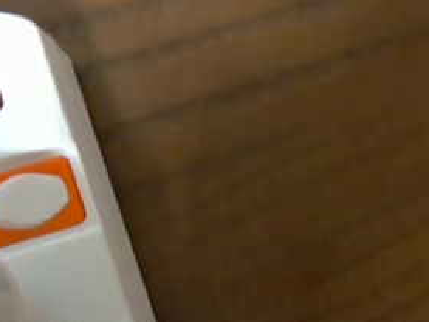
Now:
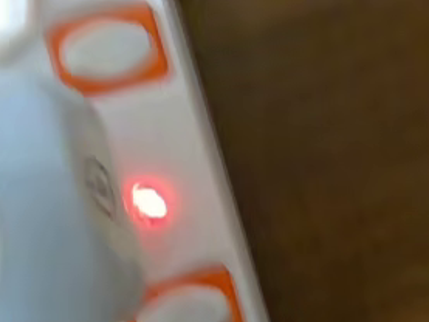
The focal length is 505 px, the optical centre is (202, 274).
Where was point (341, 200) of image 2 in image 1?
out of view
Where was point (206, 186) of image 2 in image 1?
out of view
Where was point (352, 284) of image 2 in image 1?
out of view
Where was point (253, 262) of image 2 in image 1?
out of view
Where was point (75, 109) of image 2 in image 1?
out of view
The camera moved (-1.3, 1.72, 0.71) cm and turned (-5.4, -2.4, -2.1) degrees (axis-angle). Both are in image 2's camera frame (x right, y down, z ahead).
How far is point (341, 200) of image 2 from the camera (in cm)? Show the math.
Match in image 1: out of view, so can't triangulate
Estimated depth ≈ 11.3 cm
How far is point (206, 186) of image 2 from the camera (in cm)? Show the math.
Match in image 1: out of view, so can't triangulate
Estimated depth ≈ 9.9 cm
